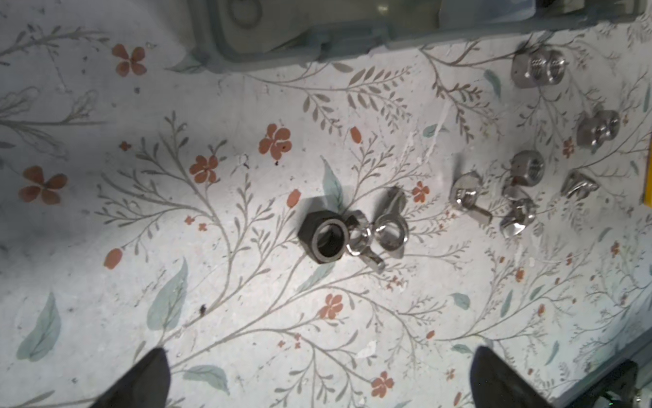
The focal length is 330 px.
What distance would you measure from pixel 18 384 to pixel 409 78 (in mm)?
228

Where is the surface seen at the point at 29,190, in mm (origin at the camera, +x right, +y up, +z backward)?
(-110, 5, -118)

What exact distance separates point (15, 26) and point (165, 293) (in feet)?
0.360

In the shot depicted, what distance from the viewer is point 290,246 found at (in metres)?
0.176

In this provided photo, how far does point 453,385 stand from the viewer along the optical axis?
0.887ft

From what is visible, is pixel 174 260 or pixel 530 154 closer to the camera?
pixel 174 260

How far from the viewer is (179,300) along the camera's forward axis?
15.3 centimetres

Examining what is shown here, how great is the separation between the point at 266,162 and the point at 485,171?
17.0cm

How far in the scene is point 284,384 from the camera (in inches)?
7.51

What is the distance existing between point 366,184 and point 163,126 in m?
0.111

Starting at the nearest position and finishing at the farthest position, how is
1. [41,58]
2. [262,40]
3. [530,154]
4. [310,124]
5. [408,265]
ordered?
1. [41,58]
2. [262,40]
3. [310,124]
4. [408,265]
5. [530,154]

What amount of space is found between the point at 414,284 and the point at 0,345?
21.0 centimetres

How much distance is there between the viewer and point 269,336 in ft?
0.591

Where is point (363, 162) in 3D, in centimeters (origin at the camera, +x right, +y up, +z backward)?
(2.2, 2.3, -19.0)

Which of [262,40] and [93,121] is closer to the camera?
[93,121]

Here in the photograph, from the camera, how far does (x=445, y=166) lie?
224 millimetres

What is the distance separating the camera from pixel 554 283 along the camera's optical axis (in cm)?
32.3

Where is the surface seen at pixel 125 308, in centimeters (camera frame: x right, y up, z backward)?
(-8.7, -4.1, -14.2)

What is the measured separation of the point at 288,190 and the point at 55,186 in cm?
9.6

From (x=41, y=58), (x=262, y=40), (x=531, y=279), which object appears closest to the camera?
(x=41, y=58)

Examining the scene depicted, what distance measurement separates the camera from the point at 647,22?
1.088 feet

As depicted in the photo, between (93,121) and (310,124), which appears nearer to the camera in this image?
(93,121)

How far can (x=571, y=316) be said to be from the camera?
1.150ft
